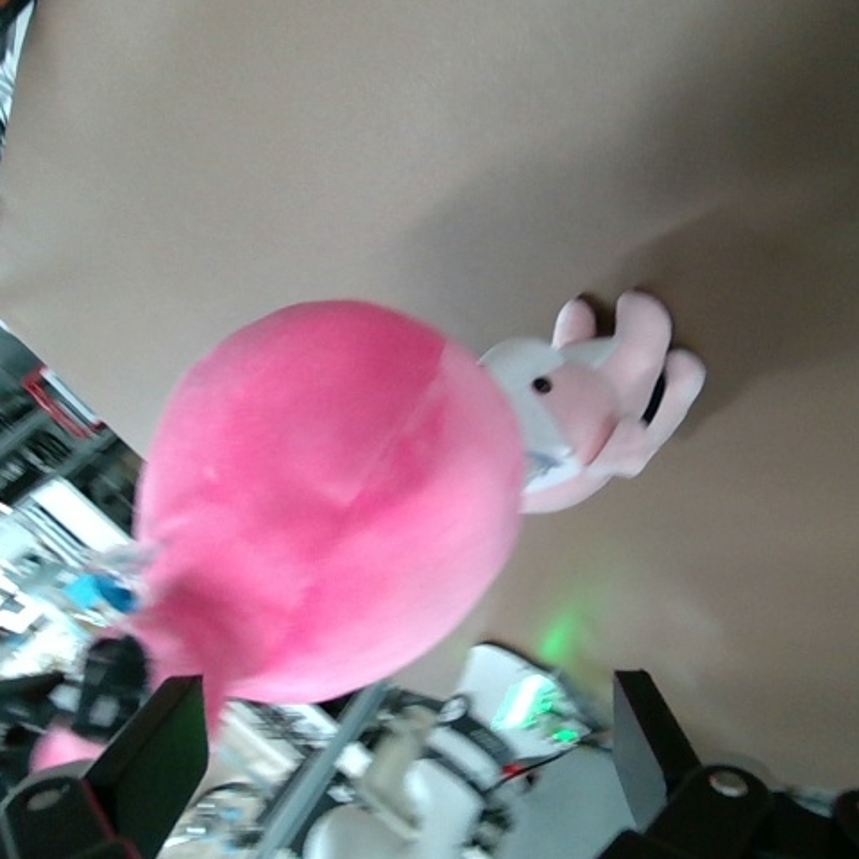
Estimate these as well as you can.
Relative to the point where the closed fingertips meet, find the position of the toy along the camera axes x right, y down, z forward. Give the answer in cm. (-4.3, -2.4, 12.6)
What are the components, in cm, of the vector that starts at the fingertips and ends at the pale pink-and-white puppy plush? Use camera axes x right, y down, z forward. (9.4, -7.7, 25.2)
